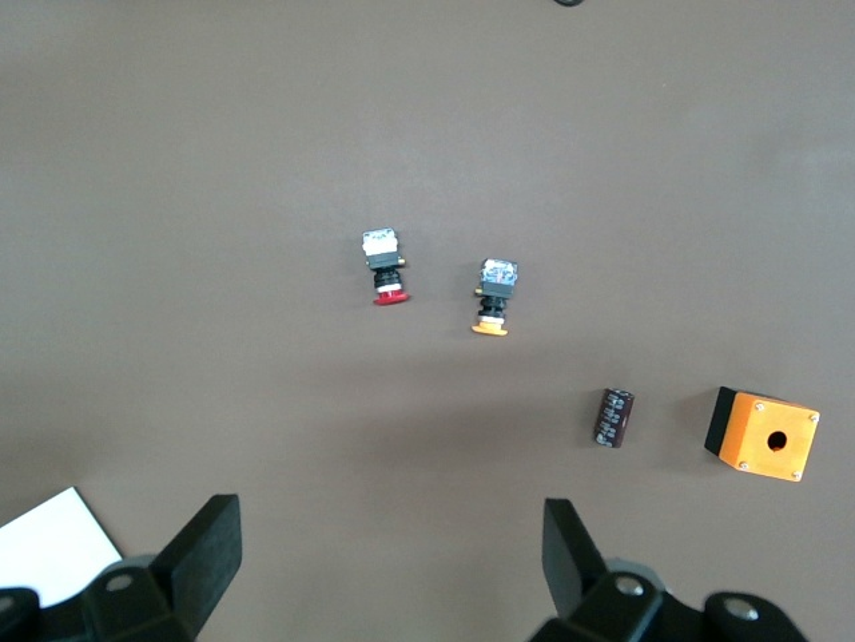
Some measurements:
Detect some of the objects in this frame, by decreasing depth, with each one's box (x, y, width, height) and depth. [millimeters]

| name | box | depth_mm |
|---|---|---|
| black cylindrical capacitor | [594, 389, 41, 59] | 568 |
| white rectangular object | [0, 487, 122, 120] | 543 |
| yellow push button switch | [704, 387, 115, 94] | 531 |

